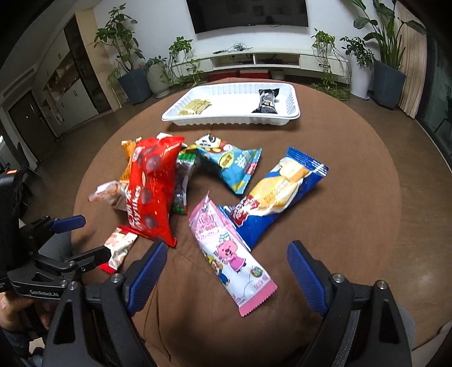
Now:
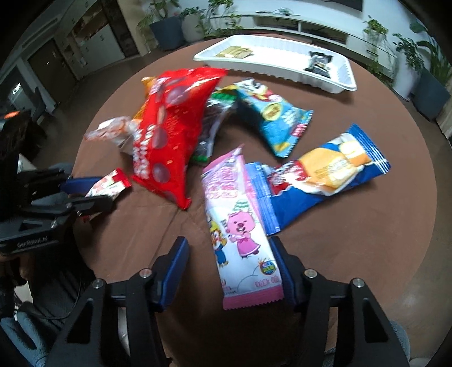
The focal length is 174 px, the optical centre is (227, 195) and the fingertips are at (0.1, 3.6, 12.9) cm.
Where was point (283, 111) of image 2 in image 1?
[235, 157]
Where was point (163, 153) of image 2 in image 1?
[150, 207]
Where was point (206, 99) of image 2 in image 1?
[174, 162]
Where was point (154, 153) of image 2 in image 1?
[144, 208]
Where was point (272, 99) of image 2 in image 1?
[225, 149]
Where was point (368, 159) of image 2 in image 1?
[306, 171]
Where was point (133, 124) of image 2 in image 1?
[123, 186]
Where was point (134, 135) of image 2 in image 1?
[125, 195]
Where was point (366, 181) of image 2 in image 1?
[310, 188]
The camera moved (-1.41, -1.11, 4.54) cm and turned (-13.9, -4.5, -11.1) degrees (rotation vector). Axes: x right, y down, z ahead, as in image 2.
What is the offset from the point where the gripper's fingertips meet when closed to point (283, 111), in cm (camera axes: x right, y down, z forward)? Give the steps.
Match in image 1: (235, 157)
Lens distortion: too large to triangulate
Depth by eye ≈ 14.8 cm
Right of the camera ≈ 5.5 cm
Down from the camera ≈ -8.2 cm
Offset = (right, down, depth) - fingertips = (5.5, -8.2, 14.8) - (0.1, 3.6, 12.9) = (5.4, -11.8, 1.9) cm
Between the fingers? no
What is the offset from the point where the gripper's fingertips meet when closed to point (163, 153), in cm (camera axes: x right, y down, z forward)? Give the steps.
Match in image 1: (150, 207)
Lens distortion: small
With the camera's turn undone = (150, 207) rotated by (13.9, 4.5, 11.1) degrees = (167, 151)
Disparity in x = 167 - 163 = 4 px, too small to triangulate
Depth by eye ≈ 12.3 cm
Right of the camera ≈ -4.9 cm
Down from the camera ≈ -3.2 cm
Offset = (right, down, depth) - fingertips = (-4.9, -3.2, 12.3) - (0.1, 3.6, 12.9) = (-5.0, -6.8, -0.6) cm
Between the fingers? no
